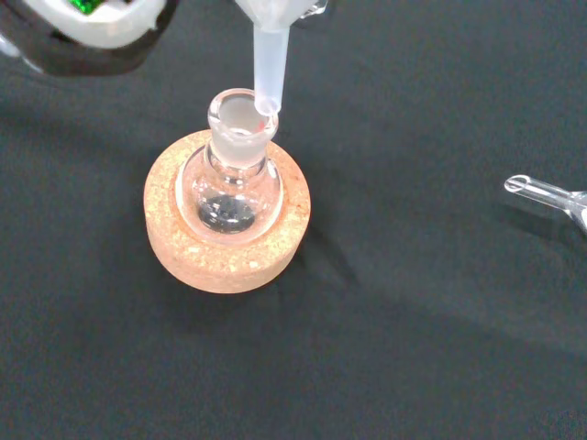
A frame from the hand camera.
depth to the spot at pixel (395,213):
31.4 cm
line length the spot at pixel (349,16) to the spot at pixel (348,109):
7.8 cm
the spot at pixel (402,103) distance from lens:
35.1 cm
camera depth of the spot at pixel (142,305):
26.4 cm
Euclidean distance the spot at pixel (208,45) to the spot at pixel (402,103):
12.4 cm
camera-to-spot at pixel (348,109) distance:
34.0 cm
the spot at pixel (307,290) range from camera:
28.4 cm
